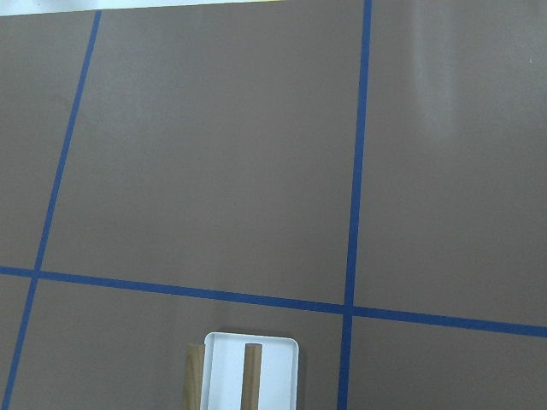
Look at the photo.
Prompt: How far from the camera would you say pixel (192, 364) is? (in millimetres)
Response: 317mm from the camera.

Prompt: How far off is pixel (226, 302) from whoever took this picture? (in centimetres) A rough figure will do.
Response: About 46cm.

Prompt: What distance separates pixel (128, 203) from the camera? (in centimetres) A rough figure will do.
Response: 52cm or so.

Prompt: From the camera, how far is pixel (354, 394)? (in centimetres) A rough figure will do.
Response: Close to 41cm.

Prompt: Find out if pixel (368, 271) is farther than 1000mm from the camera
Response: no

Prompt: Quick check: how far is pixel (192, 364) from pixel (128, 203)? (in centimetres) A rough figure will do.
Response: Around 27cm, point to point.

